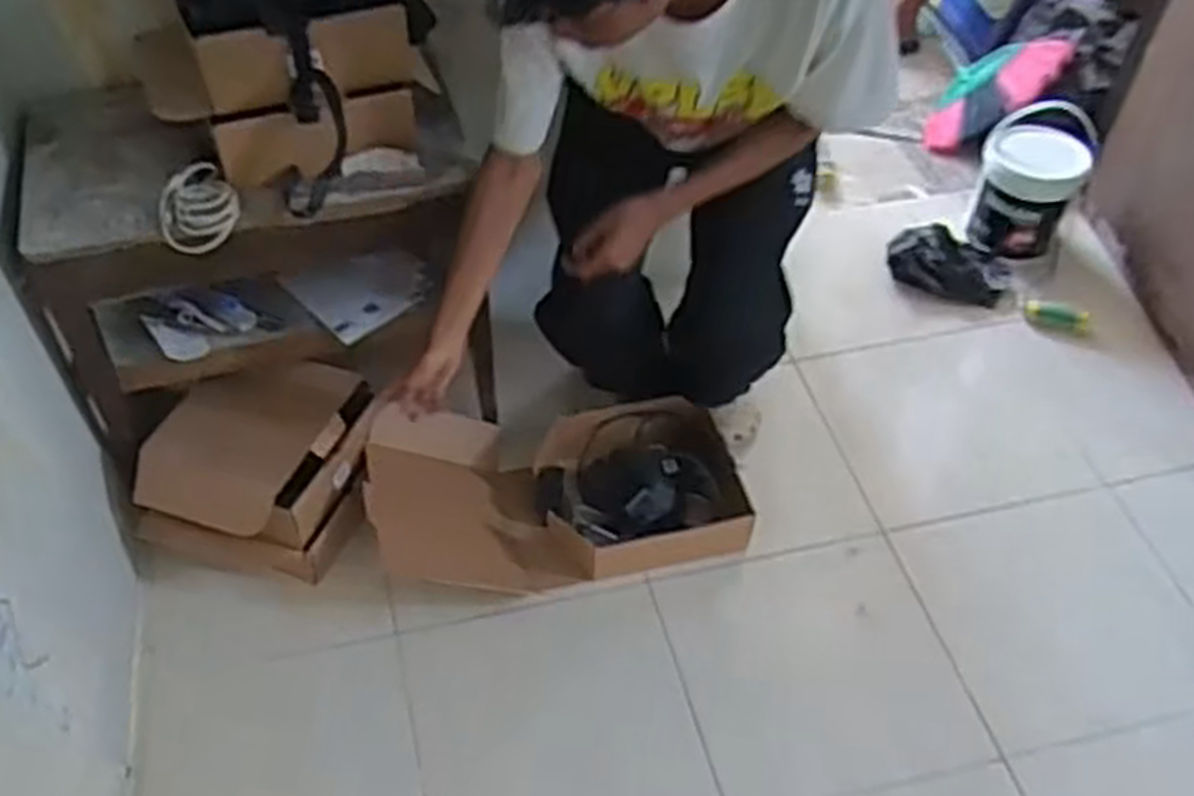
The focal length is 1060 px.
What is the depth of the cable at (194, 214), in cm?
131.4
